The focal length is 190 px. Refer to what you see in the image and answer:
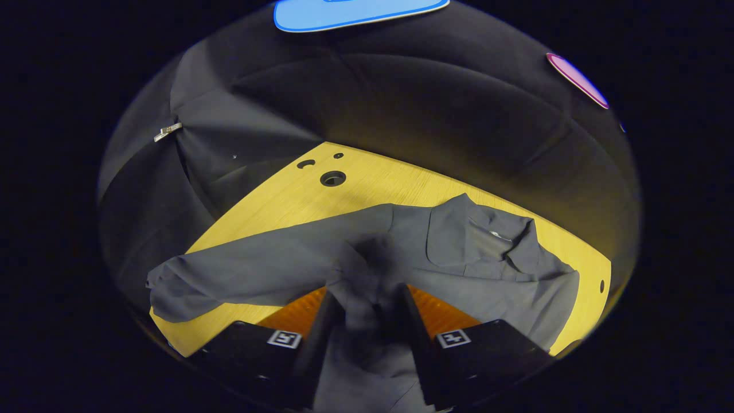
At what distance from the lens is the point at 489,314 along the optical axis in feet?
0.530

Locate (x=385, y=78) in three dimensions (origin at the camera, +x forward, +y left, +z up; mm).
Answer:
(205, -27, 225)

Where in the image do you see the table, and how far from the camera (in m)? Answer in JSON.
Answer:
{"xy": [373, 183], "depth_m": 0.346}

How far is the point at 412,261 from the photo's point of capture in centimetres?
22.8

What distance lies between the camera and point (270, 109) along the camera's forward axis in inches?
14.24

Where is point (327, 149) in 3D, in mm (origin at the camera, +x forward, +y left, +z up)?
(439, 101, 179)

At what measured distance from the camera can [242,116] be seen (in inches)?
14.44

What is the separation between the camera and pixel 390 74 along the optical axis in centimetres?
19.4

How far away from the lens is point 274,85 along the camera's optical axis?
271 mm

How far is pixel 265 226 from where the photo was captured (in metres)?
0.273

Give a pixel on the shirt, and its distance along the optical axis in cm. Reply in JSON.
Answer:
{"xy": [476, 269], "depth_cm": 21.3}

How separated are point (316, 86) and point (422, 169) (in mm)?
292

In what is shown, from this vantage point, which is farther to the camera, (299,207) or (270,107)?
(270,107)

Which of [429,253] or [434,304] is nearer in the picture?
[434,304]

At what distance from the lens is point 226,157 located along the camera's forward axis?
441mm

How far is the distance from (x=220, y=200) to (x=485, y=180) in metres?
0.782

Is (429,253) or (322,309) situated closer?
(322,309)

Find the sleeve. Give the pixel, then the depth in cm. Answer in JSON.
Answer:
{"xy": [241, 269], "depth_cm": 21.5}

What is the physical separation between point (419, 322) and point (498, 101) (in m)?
0.288

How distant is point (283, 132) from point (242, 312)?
1.614 feet
